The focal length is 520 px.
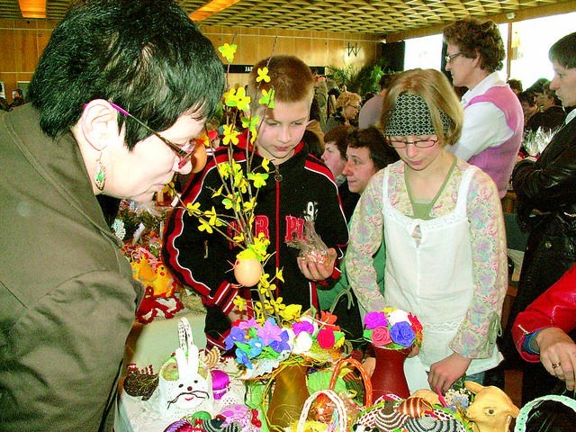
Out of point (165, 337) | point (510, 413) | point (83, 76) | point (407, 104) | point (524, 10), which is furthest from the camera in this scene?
point (524, 10)

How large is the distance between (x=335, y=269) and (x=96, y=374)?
120cm

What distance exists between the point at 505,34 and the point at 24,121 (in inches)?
486

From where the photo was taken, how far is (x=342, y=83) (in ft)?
47.6

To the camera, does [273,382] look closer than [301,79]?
Yes

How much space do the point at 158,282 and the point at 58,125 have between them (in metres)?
1.50

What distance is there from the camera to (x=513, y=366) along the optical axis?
8.04ft

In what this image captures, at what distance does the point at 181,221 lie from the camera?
1822 millimetres

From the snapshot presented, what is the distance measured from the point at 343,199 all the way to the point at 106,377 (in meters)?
2.14

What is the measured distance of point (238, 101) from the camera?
3.71ft

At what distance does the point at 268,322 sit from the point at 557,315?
972 mm

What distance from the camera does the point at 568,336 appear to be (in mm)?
1506

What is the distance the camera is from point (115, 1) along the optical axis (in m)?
0.82

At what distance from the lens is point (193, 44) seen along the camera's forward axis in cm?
86

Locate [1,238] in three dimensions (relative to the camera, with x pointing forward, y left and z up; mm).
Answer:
(711, 393, -30)

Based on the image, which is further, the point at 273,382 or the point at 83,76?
the point at 273,382

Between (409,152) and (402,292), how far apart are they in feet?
1.53

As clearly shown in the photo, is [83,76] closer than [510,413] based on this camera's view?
Yes

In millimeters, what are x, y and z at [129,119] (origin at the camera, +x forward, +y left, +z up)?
(824, 252, 154)

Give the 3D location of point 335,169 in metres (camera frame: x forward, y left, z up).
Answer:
(3.02, -0.28, 0.27)

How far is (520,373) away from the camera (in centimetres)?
314

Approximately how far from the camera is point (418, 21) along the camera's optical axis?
12773 millimetres

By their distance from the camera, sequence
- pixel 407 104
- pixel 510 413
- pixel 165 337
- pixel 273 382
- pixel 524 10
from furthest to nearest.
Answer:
pixel 524 10 → pixel 165 337 → pixel 407 104 → pixel 273 382 → pixel 510 413
